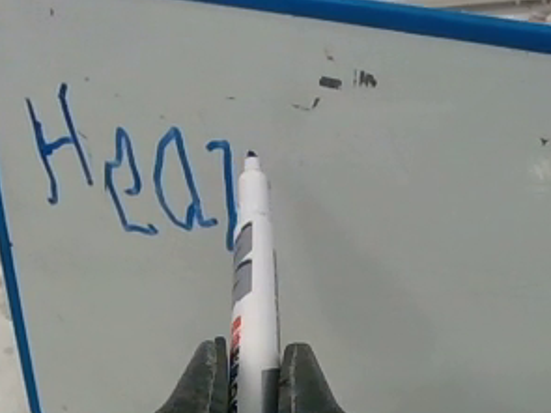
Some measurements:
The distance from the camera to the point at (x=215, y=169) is 0.228 meters.
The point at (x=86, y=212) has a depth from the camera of 0.258 meters.
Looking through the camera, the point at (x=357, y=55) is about 0.194 meters away.
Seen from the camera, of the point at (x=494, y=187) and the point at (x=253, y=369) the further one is the point at (x=494, y=187).
